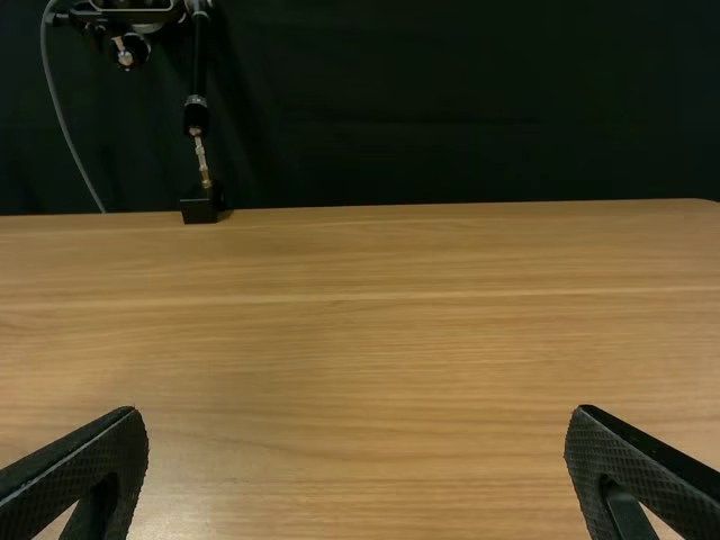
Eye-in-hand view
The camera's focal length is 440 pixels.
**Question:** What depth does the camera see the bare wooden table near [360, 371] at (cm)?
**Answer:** 33.2 centimetres.

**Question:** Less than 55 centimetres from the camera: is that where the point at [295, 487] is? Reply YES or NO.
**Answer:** YES.

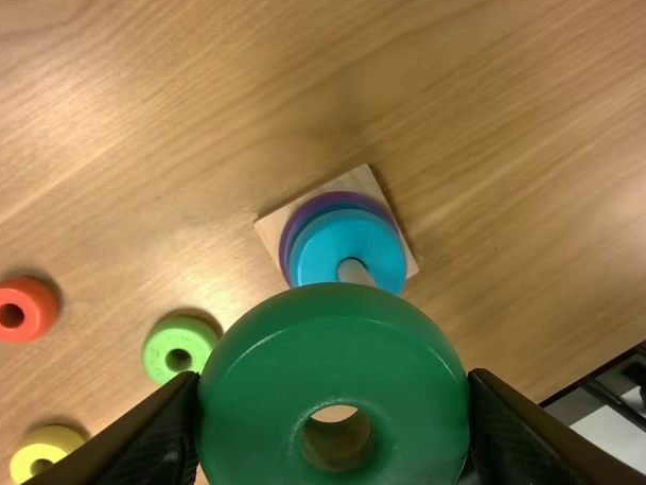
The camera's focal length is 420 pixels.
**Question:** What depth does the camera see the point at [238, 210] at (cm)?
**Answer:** 28.6 centimetres.

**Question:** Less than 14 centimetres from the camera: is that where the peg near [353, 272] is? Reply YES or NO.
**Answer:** NO.

